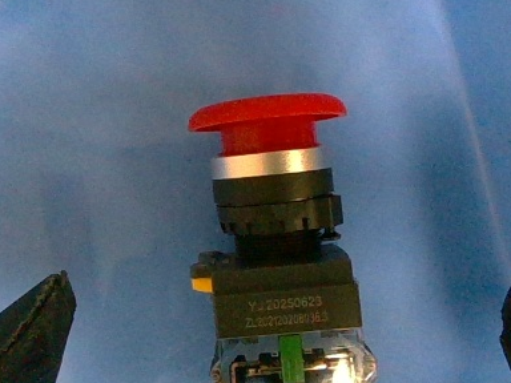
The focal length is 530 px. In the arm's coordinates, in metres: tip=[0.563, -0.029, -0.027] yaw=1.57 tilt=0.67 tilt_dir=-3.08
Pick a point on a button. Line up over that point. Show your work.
Button: pixel (278, 281)
Going straight down, the gripper lands at: (275, 275)
Offset right in the image ~ 0.001 m
Offset up in the image ~ -0.001 m
Image right, in the arm's axes = (cos(yaw), sin(yaw)) = (cos(1.57), sin(1.57)) = (0.001, 1.000)
Image up, in the arm's axes = (-sin(yaw), cos(yaw)) = (-1.000, 0.001)
Move = offset right * image right + offset up * image up = 0.001 * (0.001, 1.000) + (-0.001) * (-1.000, 0.001) = (0.001, 0.001) m
Goal = tip + move = (0.563, -0.029) + (0.001, 0.001) = (0.564, -0.028) m
Distance to move = sqrt(0.001**2 + 0.001**2) = 0.001 m
Lined up to begin with (within 0.02 m)? 0.001 < 0.02, so yes
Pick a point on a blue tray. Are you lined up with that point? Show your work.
Blue tray: pixel (471, 40)
Going straight down, the gripper lands at: (275, 275)
Offset right in the image ~ 0.052 m
Offset up in the image ~ 0.060 m
Image right, in the arm's axes = (cos(yaw), sin(yaw)) = (cos(1.57), sin(1.57)) = (0.001, 1.000)
Image up, in the arm's axes = (-sin(yaw), cos(yaw)) = (-1.000, 0.001)
Move = offset right * image right + offset up * image up = 0.052 * (0.001, 1.000) + 0.060 * (-1.000, 0.001) = (-0.060, 0.052) m
Goal = tip + move = (0.563, -0.029) + (-0.060, 0.052) = (0.503, 0.023) m
Distance to move = sqrt((-0.060)**2 + 0.052**2) = 0.079 m
Lined up (within 0.02 m)? 0.079 >= 0.02, so no
